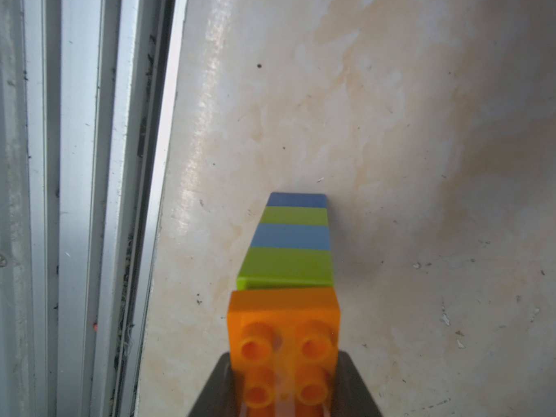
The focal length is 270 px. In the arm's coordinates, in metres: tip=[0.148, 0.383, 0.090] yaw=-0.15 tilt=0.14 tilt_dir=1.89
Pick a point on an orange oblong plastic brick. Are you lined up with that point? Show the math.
Orange oblong plastic brick: at (282, 324)
Spot straight below the gripper: (288, 359)
Gap right in the image ≈ -0.001 m
Gap up in the image ≈ 0.027 m
Image right, in the arm's axes = (cos(yaw), sin(yaw)) = (cos(-0.15), sin(-0.15)) = (0.989, -0.149)
Image up, in the arm's axes = (-sin(yaw), cos(yaw)) = (0.149, 0.989)
Move = gap right · image right + gap up · image up = -0.001 · (0.989, -0.149) + 0.027 · (0.149, 0.989) = (0.003, 0.027) m
Goal = tip + move = (0.148, 0.383) + (0.003, 0.027) = (0.151, 0.410) m
Length of the move = √(0.003² + 0.027²) = 0.027 m
Lined up (within 0.02 m)? 0.027 ≥ 0.02, so no
